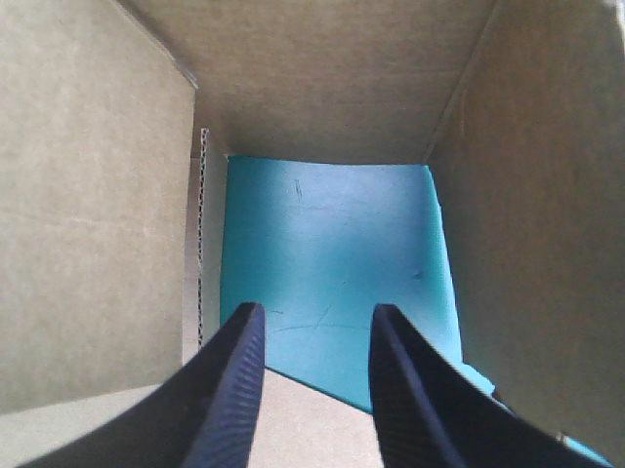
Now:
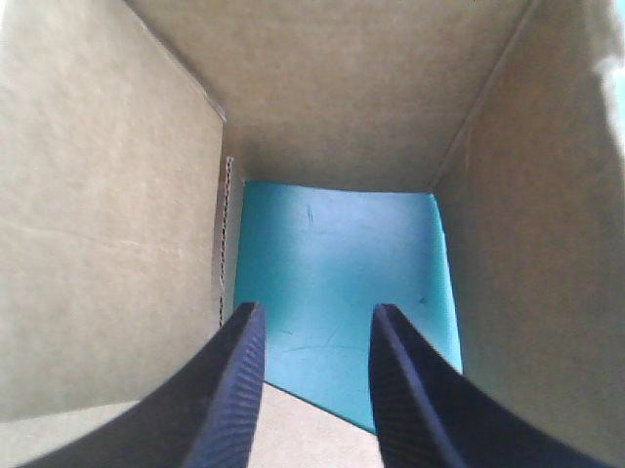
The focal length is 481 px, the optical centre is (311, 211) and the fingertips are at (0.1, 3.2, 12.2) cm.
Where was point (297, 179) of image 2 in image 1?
[282, 153]
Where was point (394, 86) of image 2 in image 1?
[378, 42]
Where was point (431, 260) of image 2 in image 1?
[427, 234]
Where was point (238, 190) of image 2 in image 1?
[219, 166]
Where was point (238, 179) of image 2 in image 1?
[219, 154]
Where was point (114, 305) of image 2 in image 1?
[60, 290]
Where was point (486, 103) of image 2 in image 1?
[480, 61]
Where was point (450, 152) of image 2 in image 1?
[444, 118]
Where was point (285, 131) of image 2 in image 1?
[264, 98]
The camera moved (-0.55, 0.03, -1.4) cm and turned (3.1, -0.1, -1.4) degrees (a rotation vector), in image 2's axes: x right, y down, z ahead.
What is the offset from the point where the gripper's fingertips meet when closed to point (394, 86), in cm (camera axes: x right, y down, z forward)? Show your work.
Match in image 1: (378, 42)
Lens distortion: small, but the parallax is too slight for a reliable depth
Depth ≈ 16.6 cm
Right of the camera = (x − centre x) × depth ÷ focal length = (394 − 311) × 16.6 ÷ 481 = 2.9 cm
Down from the camera = (y − centre y) × depth ÷ focal length = (86 − 211) × 16.6 ÷ 481 = -4.3 cm
Offset = (right, down, depth) − fingertips = (2.9, -4.3, 16.6) − (0.1, 3.2, 12.2) = (2.8, -7.5, 4.4) cm
Would closing now pinch that exact spot? no
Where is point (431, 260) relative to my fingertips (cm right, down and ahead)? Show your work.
Match in image 1: (427, 234)
Lens distortion: small
With the camera's turn undone = (427, 234) rotated by (-3.1, 0.1, 1.4) degrees = (427, 263)
Shift in x = 427 − 431 = -4 px, too small to triangulate
Depth ≈ 26.0 cm
Right of the camera = (x − centre x) × depth ÷ focal length = (431 − 311) × 26.0 ÷ 481 = 6.5 cm
Down from the camera = (y − centre y) × depth ÷ focal length = (260 − 211) × 26.0 ÷ 481 = 2.6 cm
Offset = (right, down, depth) − fingertips = (6.5, 2.6, 26.0) − (0.1, 3.2, 12.2) = (6.4, -0.6, 13.8) cm
Would closing now pinch that exact spot? no
